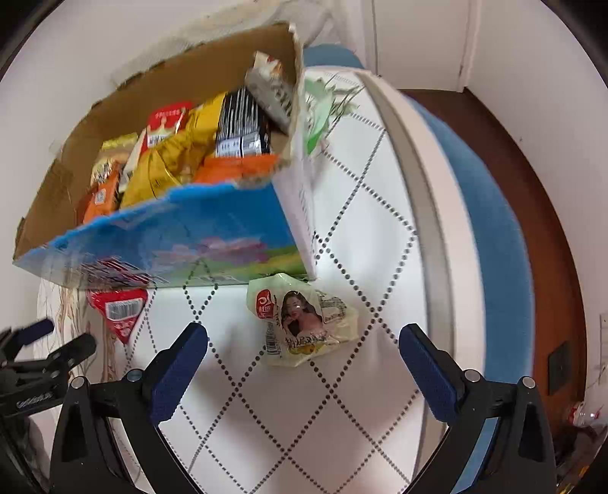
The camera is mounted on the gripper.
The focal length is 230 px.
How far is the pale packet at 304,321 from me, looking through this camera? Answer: 13.9 centimetres.
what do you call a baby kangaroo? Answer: a joey
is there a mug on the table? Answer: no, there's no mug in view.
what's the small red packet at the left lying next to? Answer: the cardboard box
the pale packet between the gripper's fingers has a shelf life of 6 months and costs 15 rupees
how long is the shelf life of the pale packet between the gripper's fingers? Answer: its shelf life is 6 months.
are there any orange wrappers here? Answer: yes, there are
